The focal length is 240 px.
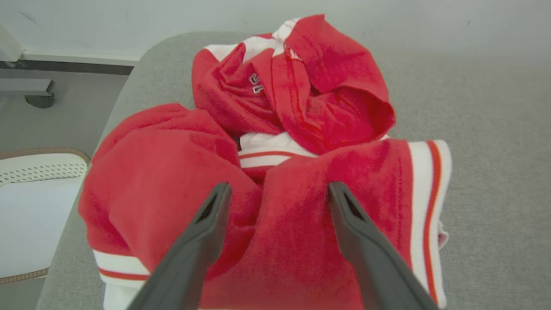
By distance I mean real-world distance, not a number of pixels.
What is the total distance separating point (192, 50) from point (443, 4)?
0.493 metres

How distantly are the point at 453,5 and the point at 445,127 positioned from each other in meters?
0.404

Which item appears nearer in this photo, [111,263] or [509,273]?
[111,263]

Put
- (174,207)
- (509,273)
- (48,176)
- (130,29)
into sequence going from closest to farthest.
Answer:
(174,207)
(509,273)
(48,176)
(130,29)

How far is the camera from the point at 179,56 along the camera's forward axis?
0.298 meters

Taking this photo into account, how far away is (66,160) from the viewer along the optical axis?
478 millimetres

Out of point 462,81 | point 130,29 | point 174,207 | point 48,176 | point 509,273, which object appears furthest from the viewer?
point 130,29

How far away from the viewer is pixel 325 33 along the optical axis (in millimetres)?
187

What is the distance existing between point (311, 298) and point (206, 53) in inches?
8.09

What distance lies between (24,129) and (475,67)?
0.996 meters

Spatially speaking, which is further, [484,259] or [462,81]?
[462,81]

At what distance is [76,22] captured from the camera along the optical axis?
0.579m

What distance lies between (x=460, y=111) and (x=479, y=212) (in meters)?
0.110

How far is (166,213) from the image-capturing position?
0.110 m

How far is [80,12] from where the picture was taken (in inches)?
21.90

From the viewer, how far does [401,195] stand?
0.324 feet

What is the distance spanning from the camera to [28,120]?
25.57 inches

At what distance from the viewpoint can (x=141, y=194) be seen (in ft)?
0.389

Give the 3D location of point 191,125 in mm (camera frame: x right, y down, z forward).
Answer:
(-51, -18, 149)

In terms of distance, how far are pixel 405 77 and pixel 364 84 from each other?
121mm

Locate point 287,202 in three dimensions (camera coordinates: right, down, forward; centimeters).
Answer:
(0.5, 2.0, 10.1)

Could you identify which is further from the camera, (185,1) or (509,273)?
(185,1)

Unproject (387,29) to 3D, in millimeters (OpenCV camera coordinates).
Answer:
(244, -272, 535)
